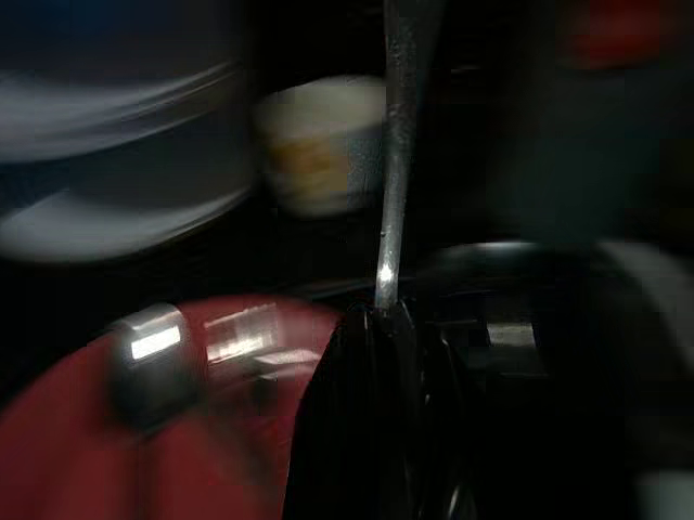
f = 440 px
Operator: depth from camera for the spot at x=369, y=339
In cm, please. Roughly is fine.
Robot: 9 cm.
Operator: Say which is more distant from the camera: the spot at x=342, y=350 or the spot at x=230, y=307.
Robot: The spot at x=230, y=307.
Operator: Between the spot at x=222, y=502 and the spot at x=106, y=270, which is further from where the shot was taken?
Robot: The spot at x=106, y=270.
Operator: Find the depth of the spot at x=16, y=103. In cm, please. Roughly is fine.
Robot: 25 cm.
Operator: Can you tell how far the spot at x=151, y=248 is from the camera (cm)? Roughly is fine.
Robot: 33 cm.
